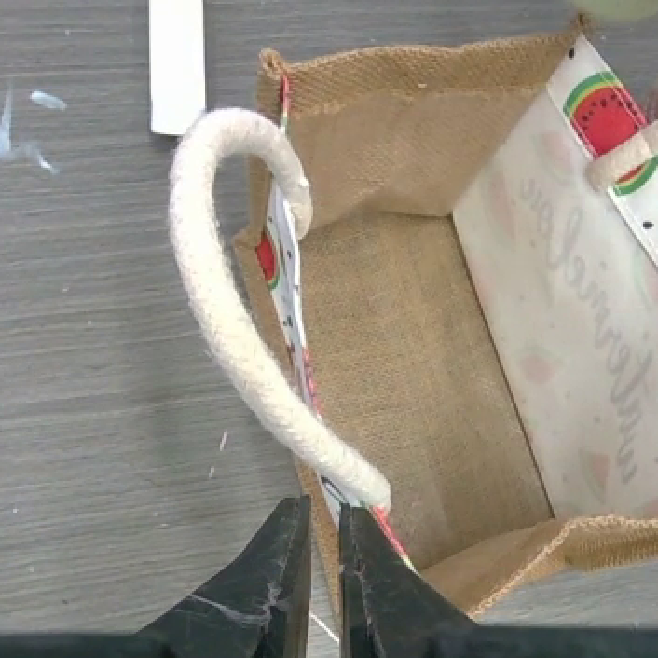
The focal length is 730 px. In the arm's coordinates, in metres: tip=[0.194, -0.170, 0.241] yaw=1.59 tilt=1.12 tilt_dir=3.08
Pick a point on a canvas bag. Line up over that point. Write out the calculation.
Canvas bag: at (379, 142)
Spot straight below the gripper: (252, 571)
Offset right in the image ≈ 0.042 m
Offset up in the image ≈ 0.179 m
Image right, in the arm's axes = (cos(yaw), sin(yaw)) = (cos(1.59), sin(1.59)) = (-0.019, 1.000)
Image up, in the arm's axes = (-sin(yaw), cos(yaw)) = (-1.000, -0.019)
Move = offset right × image right + offset up × image up = 0.042 × (-0.019, 1.000) + 0.179 × (-1.000, -0.019) = (-0.180, 0.039) m
Goal = tip + move = (0.194, -0.170) + (-0.180, 0.039) = (0.014, -0.131) m
Length of the move = √((-0.180)² + 0.039²) = 0.184 m
Lined up before moving (within 0.02 m)? 0.184 ≥ 0.02, so no
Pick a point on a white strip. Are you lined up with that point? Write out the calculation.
White strip: at (168, 41)
Spot straight below the gripper: (252, 571)
Offset right in the image ≈ -0.057 m
Offset up in the image ≈ 0.280 m
Image right, in the arm's axes = (cos(yaw), sin(yaw)) = (cos(1.59), sin(1.59)) = (-0.019, 1.000)
Image up, in the arm's axes = (-sin(yaw), cos(yaw)) = (-1.000, -0.019)
Move = offset right × image right + offset up × image up = -0.057 × (-0.019, 1.000) + 0.280 × (-1.000, -0.019) = (-0.279, -0.062) m
Goal = tip + move = (0.194, -0.170) + (-0.279, -0.062) = (-0.085, -0.232) m
Length of the move = √((-0.279)² + (-0.062)²) = 0.286 m
Lined up (within 0.02 m)? 0.286 ≥ 0.02, so no
